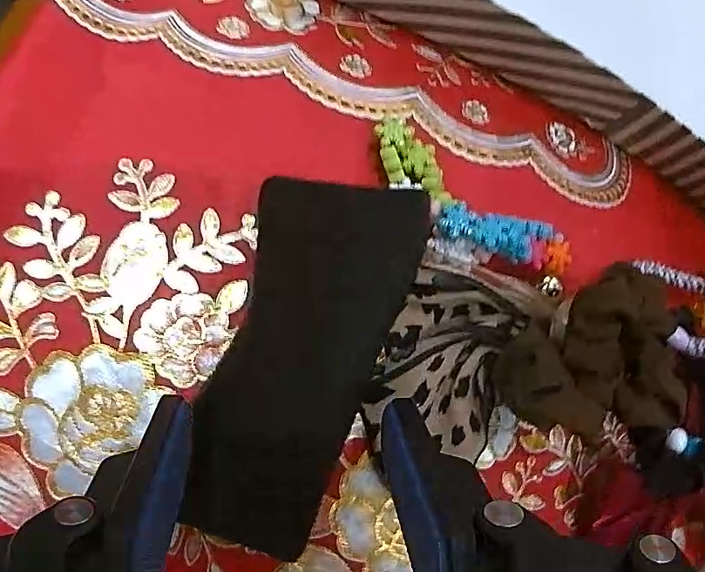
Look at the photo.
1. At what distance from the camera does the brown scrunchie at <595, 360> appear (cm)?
approximately 14.6 cm
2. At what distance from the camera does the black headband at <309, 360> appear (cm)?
approximately 13.5 cm
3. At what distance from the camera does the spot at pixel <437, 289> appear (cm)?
approximately 16.2 cm
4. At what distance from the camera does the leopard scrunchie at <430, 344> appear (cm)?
approximately 16.4 cm
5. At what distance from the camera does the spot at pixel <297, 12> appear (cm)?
approximately 19.8 cm
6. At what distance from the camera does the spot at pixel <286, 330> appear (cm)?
approximately 13.5 cm
